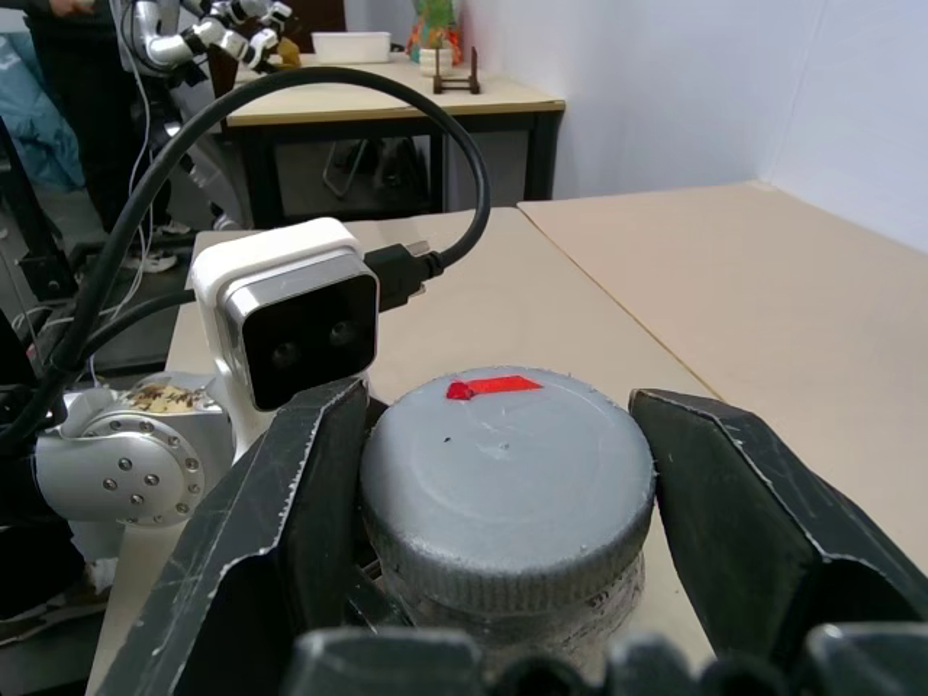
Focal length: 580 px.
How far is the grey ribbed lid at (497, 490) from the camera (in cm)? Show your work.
Real size ≈ 4.2 cm
Opposite edges: (363, 490), (653, 490)
Apparent size = 653 - 363 = 290 px
Depth = focal length * real size / apparent size = 580 * 4.2 / 290 = 8.4 cm
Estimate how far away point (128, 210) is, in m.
0.157
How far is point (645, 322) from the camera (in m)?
0.493
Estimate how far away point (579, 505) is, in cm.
7.9
